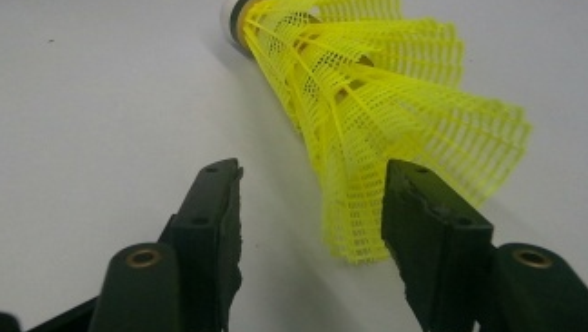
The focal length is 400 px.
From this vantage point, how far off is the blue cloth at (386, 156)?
not in frame

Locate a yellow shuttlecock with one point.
(367, 100)

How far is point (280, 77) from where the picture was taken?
14.7 cm

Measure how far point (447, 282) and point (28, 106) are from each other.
17.3 cm

